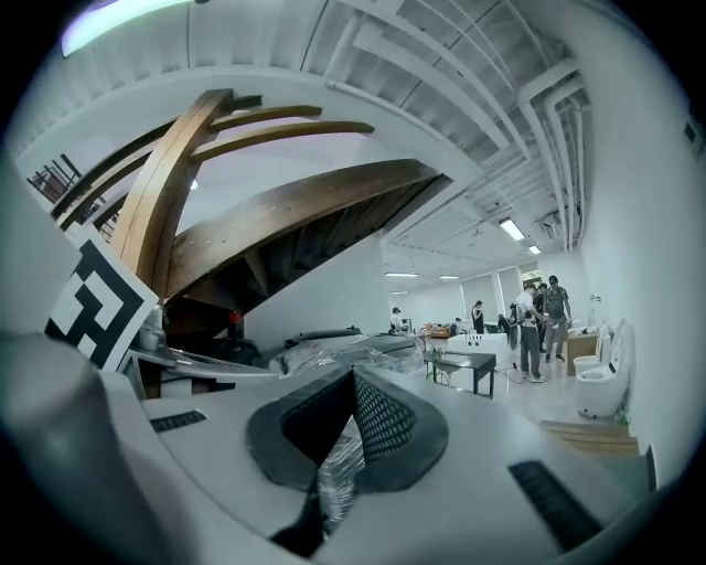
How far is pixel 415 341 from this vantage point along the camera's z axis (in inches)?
31.02

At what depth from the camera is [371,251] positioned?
2332 millimetres

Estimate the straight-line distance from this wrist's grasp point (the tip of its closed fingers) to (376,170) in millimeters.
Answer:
1026

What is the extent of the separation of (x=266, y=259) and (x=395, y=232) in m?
1.81

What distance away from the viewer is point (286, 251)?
3.258 feet

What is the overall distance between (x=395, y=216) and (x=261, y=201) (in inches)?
74.85

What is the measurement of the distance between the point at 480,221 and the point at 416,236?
3.619 ft

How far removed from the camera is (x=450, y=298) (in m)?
5.01

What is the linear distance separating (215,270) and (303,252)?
2.896ft

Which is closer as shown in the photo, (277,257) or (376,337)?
(376,337)

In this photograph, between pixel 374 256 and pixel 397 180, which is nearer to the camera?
pixel 397 180

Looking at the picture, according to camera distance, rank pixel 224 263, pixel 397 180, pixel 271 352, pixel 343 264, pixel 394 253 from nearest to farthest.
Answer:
pixel 224 263, pixel 397 180, pixel 271 352, pixel 343 264, pixel 394 253

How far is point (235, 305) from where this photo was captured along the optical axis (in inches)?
45.23

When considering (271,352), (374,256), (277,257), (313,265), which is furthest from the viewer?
(374,256)

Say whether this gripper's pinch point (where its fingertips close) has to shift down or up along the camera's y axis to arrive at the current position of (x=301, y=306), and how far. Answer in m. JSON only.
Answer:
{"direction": "down", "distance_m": 0.176}

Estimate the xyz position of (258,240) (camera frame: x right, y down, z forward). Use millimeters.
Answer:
(-317, -152, 513)

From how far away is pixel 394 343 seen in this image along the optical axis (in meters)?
0.70

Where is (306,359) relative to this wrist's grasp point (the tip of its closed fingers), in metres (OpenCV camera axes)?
(-0.176, 0.241, 0.511)

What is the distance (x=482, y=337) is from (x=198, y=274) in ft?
15.37

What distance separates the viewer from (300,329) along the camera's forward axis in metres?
1.69

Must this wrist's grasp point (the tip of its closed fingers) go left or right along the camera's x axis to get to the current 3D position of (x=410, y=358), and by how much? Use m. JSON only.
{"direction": "right", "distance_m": 0.263}

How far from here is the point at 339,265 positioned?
204.0cm

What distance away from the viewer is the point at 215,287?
2.514 ft

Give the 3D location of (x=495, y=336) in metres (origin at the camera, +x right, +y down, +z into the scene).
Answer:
(3.174, 1.132, 2.953)

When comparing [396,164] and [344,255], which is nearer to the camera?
[396,164]

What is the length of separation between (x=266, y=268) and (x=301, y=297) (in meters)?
0.59

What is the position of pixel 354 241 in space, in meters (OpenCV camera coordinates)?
(0.028, -0.556, 2.082)
